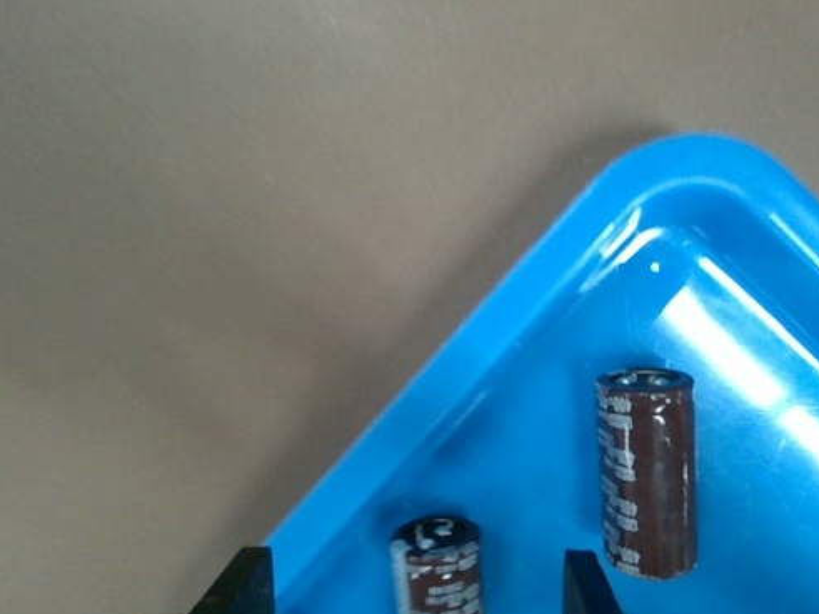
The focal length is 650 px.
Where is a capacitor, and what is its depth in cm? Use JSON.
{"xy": [441, 596], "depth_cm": 20.0}
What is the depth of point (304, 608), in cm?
23.6
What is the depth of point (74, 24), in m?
0.203
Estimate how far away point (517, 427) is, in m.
0.218
